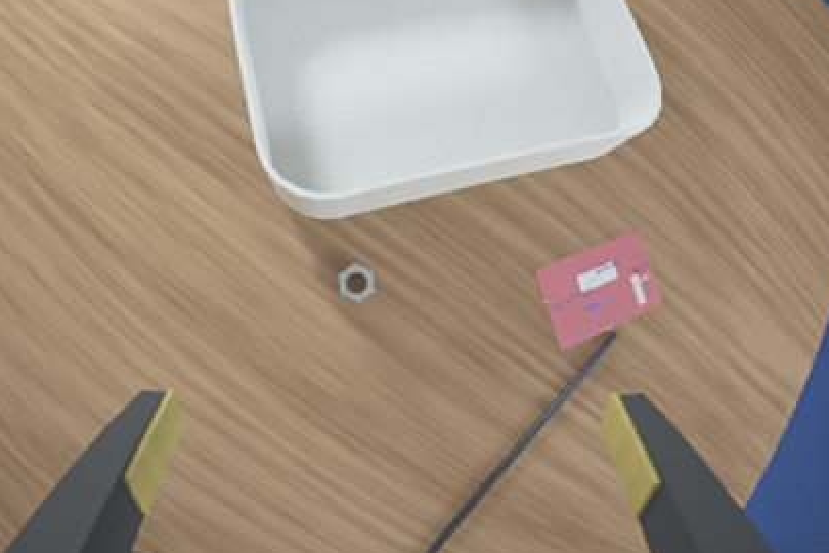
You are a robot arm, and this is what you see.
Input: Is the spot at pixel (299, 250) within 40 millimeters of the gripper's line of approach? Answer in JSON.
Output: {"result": false}
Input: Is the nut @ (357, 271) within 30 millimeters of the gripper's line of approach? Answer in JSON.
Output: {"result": false}
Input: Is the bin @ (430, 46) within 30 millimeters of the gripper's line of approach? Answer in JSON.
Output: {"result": false}
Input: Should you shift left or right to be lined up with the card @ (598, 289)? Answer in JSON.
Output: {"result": "right"}
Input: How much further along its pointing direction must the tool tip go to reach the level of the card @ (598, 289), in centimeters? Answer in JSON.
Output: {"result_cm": 19.3}
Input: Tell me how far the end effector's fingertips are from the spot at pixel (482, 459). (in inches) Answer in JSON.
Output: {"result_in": 8.7}
